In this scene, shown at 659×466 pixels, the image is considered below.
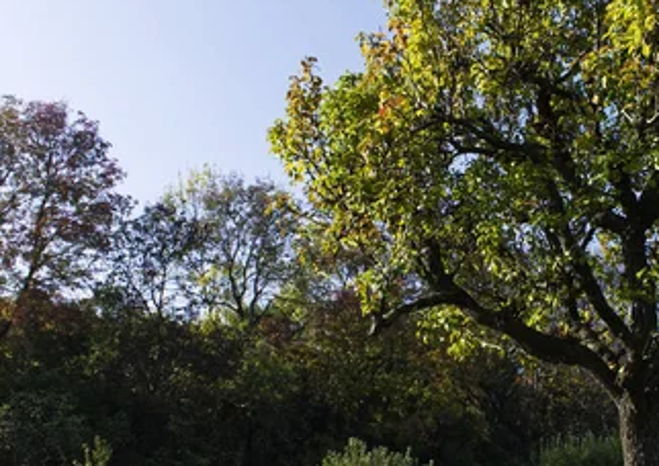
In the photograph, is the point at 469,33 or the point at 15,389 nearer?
the point at 469,33

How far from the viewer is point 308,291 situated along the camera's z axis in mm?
34048

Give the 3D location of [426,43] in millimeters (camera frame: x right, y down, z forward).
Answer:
(1031, -1988, 8740)

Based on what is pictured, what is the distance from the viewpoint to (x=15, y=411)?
27.2 metres

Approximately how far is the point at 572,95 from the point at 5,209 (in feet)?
81.7

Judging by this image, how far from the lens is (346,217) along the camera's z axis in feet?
28.9

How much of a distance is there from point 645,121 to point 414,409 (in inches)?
975

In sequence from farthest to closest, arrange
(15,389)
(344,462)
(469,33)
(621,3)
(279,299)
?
1. (279,299)
2. (15,389)
3. (344,462)
4. (469,33)
5. (621,3)

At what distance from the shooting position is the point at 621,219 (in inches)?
327

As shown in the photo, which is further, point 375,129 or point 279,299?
point 279,299

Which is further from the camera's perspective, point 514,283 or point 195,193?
point 195,193

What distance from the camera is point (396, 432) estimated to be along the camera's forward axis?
102ft

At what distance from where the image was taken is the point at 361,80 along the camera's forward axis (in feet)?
31.5

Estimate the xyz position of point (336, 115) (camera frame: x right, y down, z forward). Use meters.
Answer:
(0.09, -1.25, 8.95)

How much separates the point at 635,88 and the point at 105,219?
2571cm

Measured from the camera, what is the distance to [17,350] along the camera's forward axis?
2939cm

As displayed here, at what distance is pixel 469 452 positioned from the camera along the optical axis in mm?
33547

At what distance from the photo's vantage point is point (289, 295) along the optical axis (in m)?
34.3

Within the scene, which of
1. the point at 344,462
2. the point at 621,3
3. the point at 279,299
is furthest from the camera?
the point at 279,299

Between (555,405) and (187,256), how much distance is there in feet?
58.1

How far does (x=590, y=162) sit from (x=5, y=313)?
25699mm

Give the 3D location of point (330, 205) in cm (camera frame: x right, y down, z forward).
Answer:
(2, -30, 906)

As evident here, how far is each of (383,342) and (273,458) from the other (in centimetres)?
603
